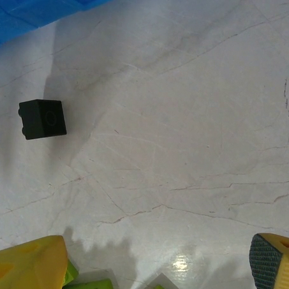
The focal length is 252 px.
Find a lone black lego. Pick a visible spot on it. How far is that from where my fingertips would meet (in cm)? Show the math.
Where the fingertips would meet: at (158, 248), depth ~ 9.3 cm
Lone black lego: at (43, 118), depth ~ 20.7 cm
Ahead = object depth - fingertip depth = 20.7 - 9.3 = 11.4 cm
Right of the fingertips ~ -9.4 cm
Down from the fingertips ~ -6.4 cm
Total distance = sqrt(ahead**2 + right**2 + down**2) = sqrt(11.4**2 + (-9.4)**2 + (-6.4)**2) = 16.1 cm
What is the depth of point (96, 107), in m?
0.22
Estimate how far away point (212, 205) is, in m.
0.21
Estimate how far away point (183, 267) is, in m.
0.22
